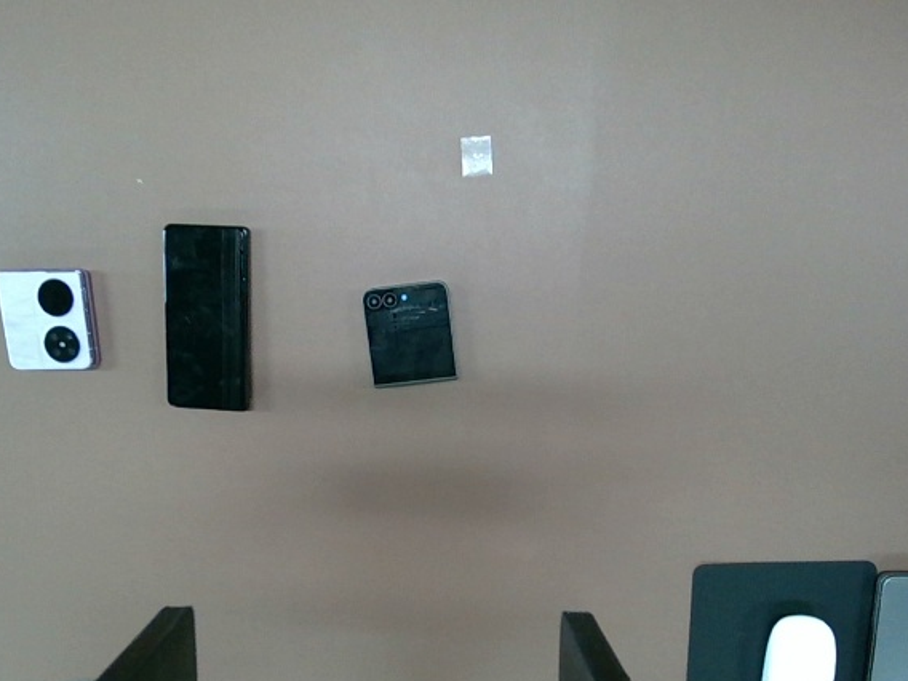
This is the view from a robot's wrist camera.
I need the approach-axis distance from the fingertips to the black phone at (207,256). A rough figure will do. 14 in
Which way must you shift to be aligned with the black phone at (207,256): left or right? left
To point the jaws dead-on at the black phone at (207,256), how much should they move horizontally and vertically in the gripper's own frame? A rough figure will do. left: 7 in / up: 6 in
